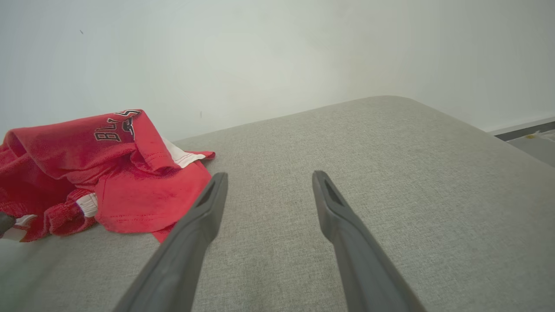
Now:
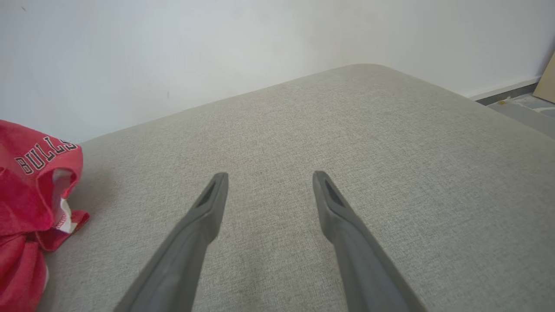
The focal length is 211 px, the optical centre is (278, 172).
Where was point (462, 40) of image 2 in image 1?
[486, 76]
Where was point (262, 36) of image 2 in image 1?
[292, 65]
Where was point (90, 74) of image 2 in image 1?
[131, 91]
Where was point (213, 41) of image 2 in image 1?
[245, 68]
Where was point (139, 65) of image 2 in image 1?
[176, 85]
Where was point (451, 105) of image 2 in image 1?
[478, 147]
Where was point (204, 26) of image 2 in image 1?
[238, 54]
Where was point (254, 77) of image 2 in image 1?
[280, 102]
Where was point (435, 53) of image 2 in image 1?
[459, 87]
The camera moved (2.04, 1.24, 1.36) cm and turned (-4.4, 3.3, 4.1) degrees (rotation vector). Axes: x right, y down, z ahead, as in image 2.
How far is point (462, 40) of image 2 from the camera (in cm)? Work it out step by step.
Same point in image 1: (486, 76)
Lens distortion: too large to triangulate
Estimated depth ≈ 58.9 cm
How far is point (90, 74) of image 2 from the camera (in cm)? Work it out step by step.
Same point in image 1: (131, 91)
Lens distortion: too large to triangulate
Estimated depth ≈ 47.5 cm
